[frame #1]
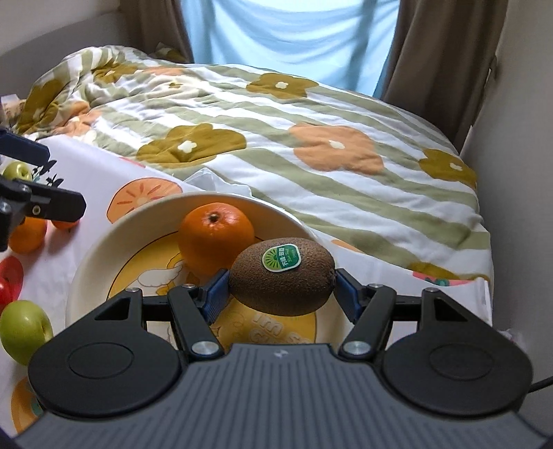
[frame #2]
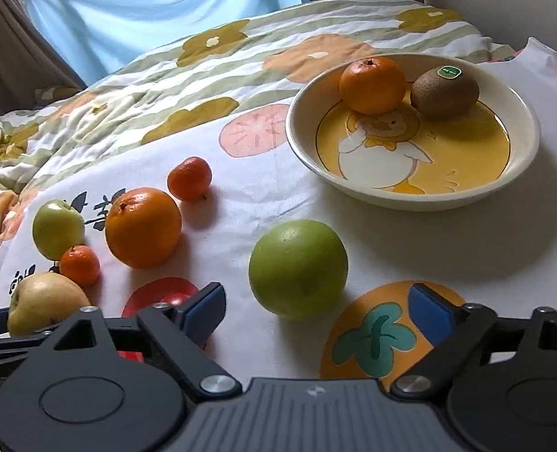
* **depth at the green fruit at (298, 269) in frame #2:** 15.7 cm
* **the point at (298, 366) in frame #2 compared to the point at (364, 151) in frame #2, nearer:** The point at (298, 366) in frame #2
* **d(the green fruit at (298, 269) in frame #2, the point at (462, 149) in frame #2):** 16.8 cm
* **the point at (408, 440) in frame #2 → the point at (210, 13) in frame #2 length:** 165.3 cm
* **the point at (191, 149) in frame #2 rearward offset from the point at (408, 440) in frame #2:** 28.2 cm
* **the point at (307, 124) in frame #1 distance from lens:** 77.7 cm
